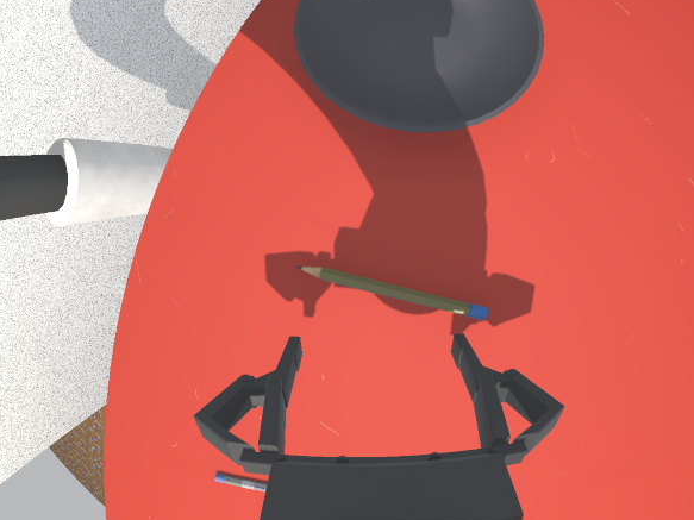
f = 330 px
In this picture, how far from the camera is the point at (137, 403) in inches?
approximately 11.2 inches
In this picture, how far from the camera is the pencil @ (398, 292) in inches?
approximately 7.6 inches
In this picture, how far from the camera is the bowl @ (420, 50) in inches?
approximately 6.5 inches
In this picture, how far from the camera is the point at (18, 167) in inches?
approximately 6.7 inches
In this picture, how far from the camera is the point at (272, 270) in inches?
approximately 8.5 inches
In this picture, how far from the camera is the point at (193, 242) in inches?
approximately 8.9 inches
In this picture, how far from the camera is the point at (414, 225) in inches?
approximately 7.5 inches
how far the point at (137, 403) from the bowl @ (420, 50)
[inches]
approximately 16.3 inches
